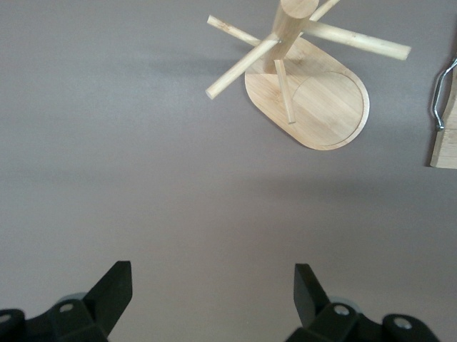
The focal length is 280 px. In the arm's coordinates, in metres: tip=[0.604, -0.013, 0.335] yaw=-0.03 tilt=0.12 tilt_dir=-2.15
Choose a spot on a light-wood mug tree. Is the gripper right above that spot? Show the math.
Light-wood mug tree: at (300, 87)
Going straight down, the gripper lands at: (236, 172)
Offset right in the image: about 0.108 m
Offset up in the image: about 0.144 m
Image right, in the arm's axes = (cos(yaw), sin(yaw)) = (cos(-0.03), sin(-0.03)) = (1.000, -0.030)
Image up, in the arm's axes = (-sin(yaw), cos(yaw)) = (0.030, 1.000)
Move = offset right * image right + offset up * image up = 0.108 * (1.000, -0.030) + 0.144 * (0.030, 1.000) = (0.112, 0.141) m
Target = tip + move = (0.604, -0.013) + (0.112, 0.141) = (0.716, 0.128) m
Length of the move = sqrt(0.112^2 + 0.141^2) = 0.180 m
Lined up (within 0.02 m)? 0.180 >= 0.02, so no
